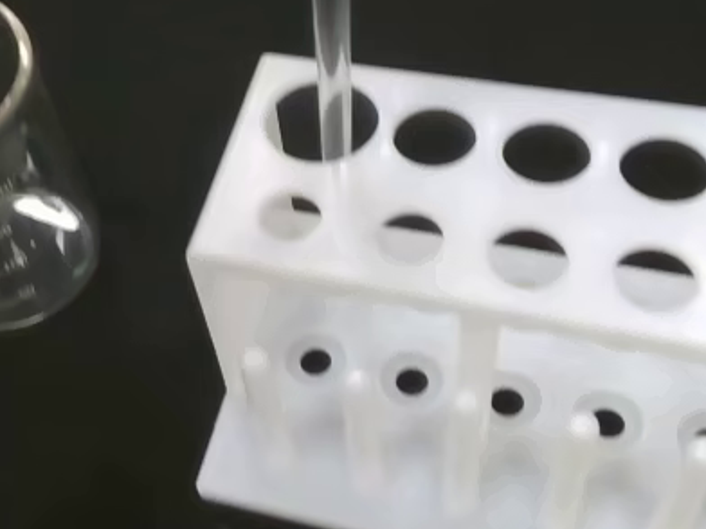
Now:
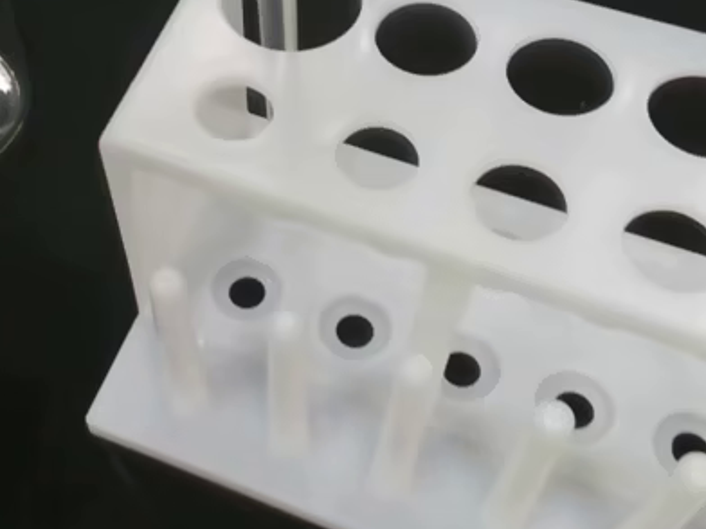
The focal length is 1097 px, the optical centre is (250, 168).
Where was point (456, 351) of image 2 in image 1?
[501, 387]
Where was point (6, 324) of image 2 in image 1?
[116, 420]
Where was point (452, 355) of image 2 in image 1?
[498, 390]
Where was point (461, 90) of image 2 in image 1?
[469, 174]
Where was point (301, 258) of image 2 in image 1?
[356, 327]
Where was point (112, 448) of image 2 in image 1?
[223, 512]
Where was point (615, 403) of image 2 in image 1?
[641, 413]
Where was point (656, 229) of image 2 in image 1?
[653, 259]
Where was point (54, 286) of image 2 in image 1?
[151, 382]
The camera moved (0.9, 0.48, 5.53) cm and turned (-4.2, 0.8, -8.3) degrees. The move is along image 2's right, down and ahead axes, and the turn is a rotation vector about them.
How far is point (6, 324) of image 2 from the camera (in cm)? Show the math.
Same point in image 1: (116, 420)
Lens distortion: small
Corrected for the turn = (116, 420) rotated by (4.2, -0.8, 8.3) degrees = (74, 315)
Shift in x = 74 - 6 = 68 px
Pixels from centre = 74 - 250 = -176 px
Depth = (focal length * move right - pixels from centre * move ahead) / shift = (1097 * 0.9 - (-176) * 5.53) / 68 = (987.3 - (-973.28)) / 68 = 1960.58 / 68 = 28.8 cm
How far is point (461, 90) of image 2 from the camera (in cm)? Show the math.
Same point in image 1: (469, 174)
Lens distortion: small
Corrected for the turn = (469, 174) rotated by (4.2, -0.8, 8.3) degrees = (456, 124)
Shift in y = 124 - 90 = 34 px
Pixels from centre = 124 - 168 = -44 px
Depth = (focal length * move down - pixels from centre * move ahead) / shift = (1097 * 0.48 - (-44) * 5.53) / 34 = (526.56 - (-243.32)) / 34 = 769.88 / 34 = 22.6 cm
